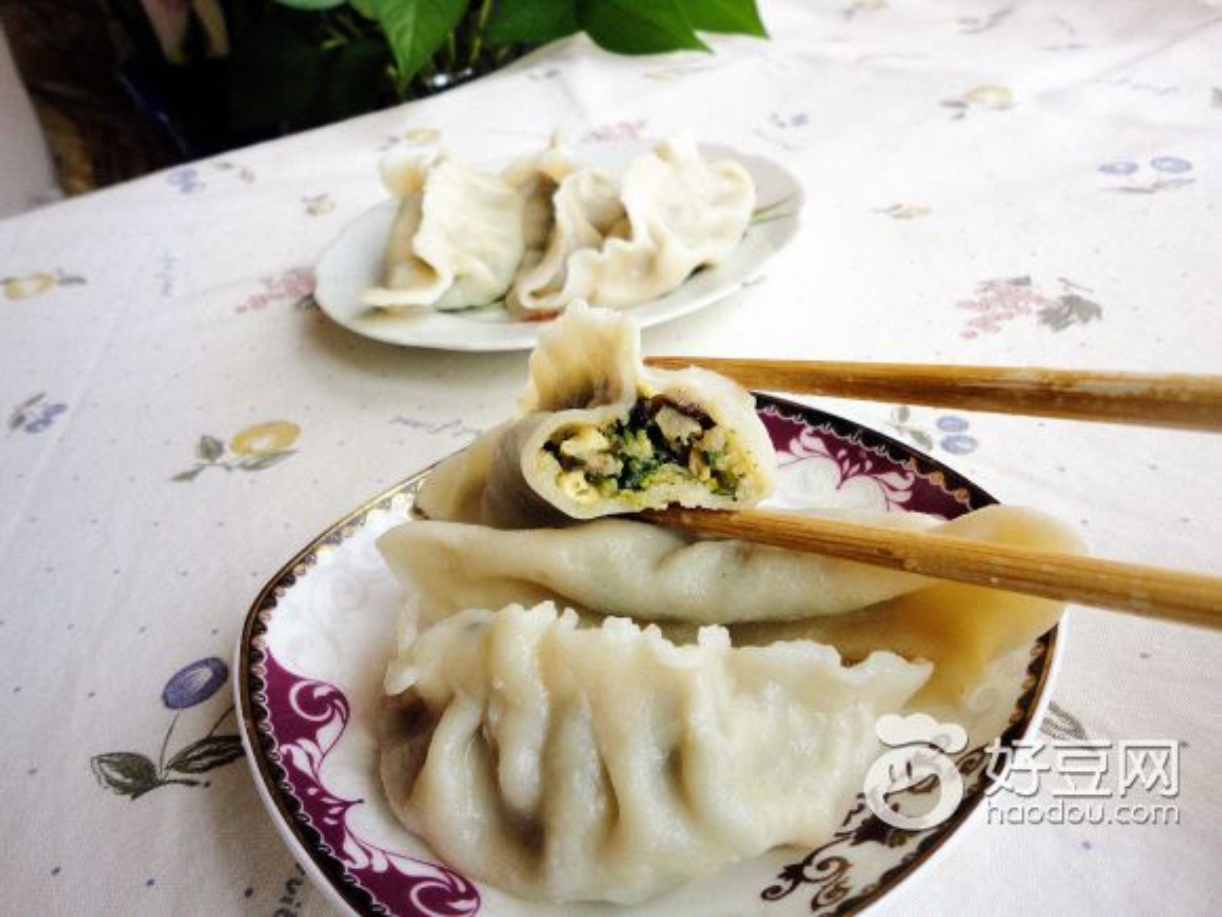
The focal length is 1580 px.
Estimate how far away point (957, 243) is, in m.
0.51
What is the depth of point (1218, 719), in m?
0.32
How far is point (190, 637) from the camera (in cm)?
38.1
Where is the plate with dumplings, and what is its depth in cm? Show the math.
Position in the image: (555, 239)
Endpoints: (319, 277), (799, 201)
Size in the image = √((799 - 319)² + (277 - 201)²) = 486 px
Physical size ≈ 16.0 cm
Distance from the camera = focal length × physical size / size in the image = 1580 × 16.0 / 486 = 52.0 cm
